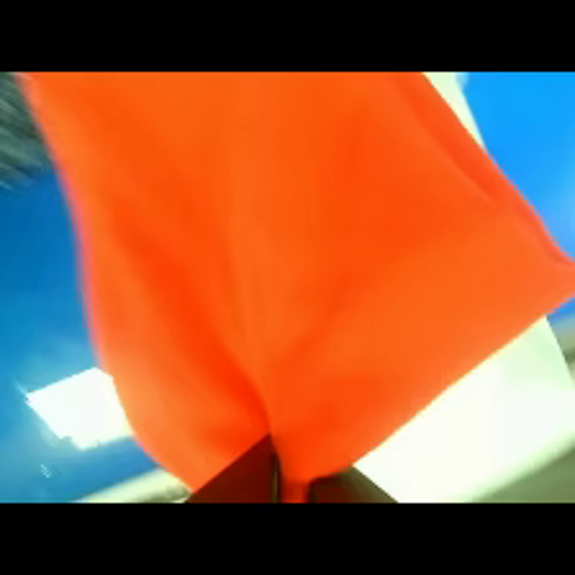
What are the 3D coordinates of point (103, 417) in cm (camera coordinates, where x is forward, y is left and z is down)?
(52.3, 13.0, 8.6)

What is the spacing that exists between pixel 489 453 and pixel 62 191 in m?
0.40

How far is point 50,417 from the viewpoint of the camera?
1.755 ft

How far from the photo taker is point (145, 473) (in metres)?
0.53

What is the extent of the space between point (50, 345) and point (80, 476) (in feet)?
0.41

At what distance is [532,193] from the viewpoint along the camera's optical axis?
1.346 ft

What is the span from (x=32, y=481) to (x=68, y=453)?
0.05 metres

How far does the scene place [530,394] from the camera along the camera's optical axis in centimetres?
43.7

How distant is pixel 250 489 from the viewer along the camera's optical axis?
12.1 centimetres

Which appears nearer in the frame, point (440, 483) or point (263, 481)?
point (263, 481)

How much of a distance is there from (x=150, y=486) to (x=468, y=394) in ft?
0.93

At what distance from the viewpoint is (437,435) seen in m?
0.46

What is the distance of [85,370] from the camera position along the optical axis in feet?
1.70

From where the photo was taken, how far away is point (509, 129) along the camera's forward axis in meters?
0.41

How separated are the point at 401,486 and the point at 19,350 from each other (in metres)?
0.35

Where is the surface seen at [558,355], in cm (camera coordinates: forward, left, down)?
(42.6, -22.2, 2.6)

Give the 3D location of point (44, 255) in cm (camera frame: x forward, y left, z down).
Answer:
(50.8, 17.7, -5.6)

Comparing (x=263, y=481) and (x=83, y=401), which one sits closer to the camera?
(x=263, y=481)

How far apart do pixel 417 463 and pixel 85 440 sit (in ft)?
0.94

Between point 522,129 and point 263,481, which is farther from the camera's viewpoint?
point 522,129

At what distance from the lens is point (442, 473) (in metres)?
0.46
